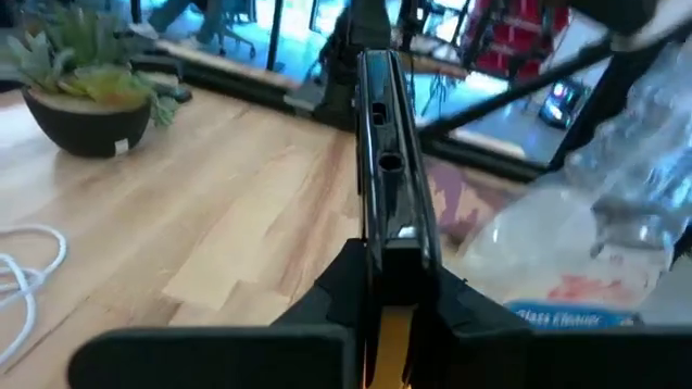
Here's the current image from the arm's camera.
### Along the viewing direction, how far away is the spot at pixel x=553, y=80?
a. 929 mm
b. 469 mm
b

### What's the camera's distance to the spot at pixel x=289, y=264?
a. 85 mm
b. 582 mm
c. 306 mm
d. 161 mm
c

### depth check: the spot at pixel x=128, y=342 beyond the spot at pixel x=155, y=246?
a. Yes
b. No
b

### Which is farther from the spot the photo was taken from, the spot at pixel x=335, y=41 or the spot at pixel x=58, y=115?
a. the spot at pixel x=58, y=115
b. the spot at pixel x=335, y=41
b

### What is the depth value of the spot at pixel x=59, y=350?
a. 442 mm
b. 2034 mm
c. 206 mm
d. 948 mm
c

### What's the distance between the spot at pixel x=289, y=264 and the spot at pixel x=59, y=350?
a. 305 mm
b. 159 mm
b

